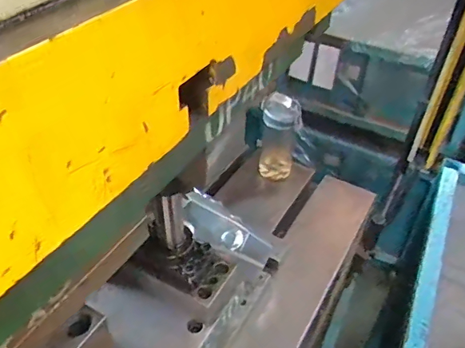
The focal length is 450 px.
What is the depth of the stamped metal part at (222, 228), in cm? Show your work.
Edges: (184, 204), (267, 260)
Real size: about 16.8 cm
Apparent size = sqrt((267 - 184)^2 + (260 - 204)^2) = 100 px
Depth = focal length * real size / apparent size = 450 * 16.8 / 100 = 75.6 cm
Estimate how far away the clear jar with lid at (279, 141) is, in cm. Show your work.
Edges: (281, 93), (277, 180)
Real size: about 17.8 cm
Apparent size = sqrt((281 - 277)^2 + (180 - 93)^2) = 87 px
Depth = focal length * real size / apparent size = 450 * 17.8 / 87 = 92.1 cm
